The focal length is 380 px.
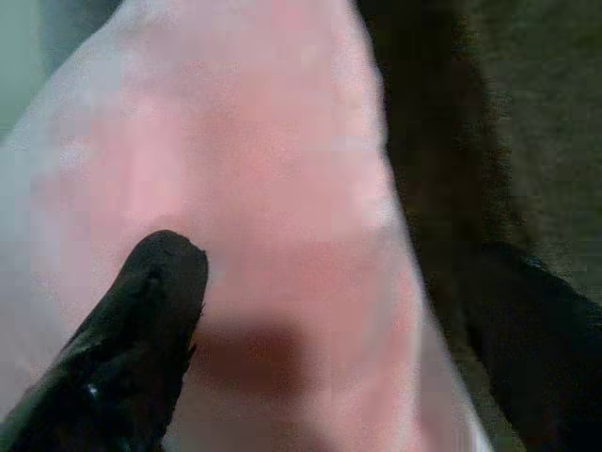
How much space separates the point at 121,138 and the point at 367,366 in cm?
9.9

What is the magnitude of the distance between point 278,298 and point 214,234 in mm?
27

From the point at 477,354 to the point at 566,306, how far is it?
3.2 centimetres

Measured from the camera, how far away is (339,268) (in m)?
0.11

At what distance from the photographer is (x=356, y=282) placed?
0.343 feet

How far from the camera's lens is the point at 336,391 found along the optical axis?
0.10 m

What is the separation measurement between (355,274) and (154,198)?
0.203 ft

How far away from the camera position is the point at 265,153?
11.7cm

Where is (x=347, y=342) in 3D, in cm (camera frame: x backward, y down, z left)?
(-10.1, 3.2, -1.2)

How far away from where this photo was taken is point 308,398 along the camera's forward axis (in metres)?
0.10

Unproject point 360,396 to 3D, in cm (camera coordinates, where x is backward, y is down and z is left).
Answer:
(-10.1, 4.6, -1.5)

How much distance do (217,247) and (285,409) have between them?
4.8 centimetres

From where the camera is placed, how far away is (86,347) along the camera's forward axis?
0.06m

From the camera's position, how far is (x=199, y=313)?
0.10m

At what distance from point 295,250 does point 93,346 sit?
0.06 meters

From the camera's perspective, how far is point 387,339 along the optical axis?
101mm

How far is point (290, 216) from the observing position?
0.371 feet

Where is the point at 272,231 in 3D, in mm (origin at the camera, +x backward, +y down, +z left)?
(-113, 3, 9)
